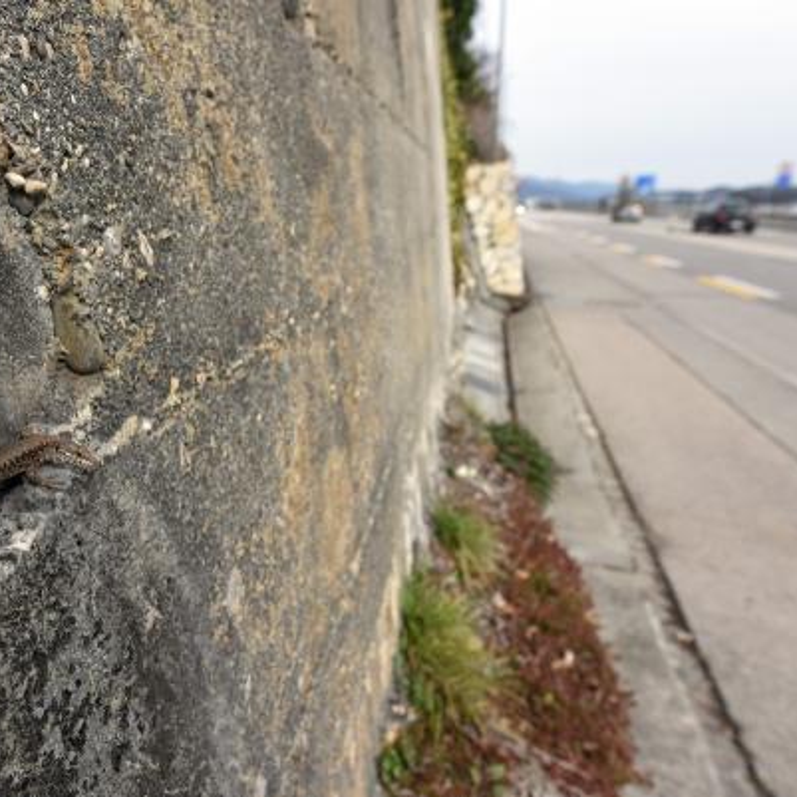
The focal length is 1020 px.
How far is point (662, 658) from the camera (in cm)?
188.5
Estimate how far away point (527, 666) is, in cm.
184.5
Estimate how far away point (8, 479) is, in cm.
65.0
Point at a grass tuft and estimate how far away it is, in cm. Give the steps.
Pixel: (446, 658)
Edges: (422, 575), (462, 722)
Apparent size = √((462 - 422)² + (722 - 575)²) = 152 px
Real size ≈ 25.0 cm
Depth = focal length × real size / apparent size = 1020 × 25.0 / 152 = 167.8 cm
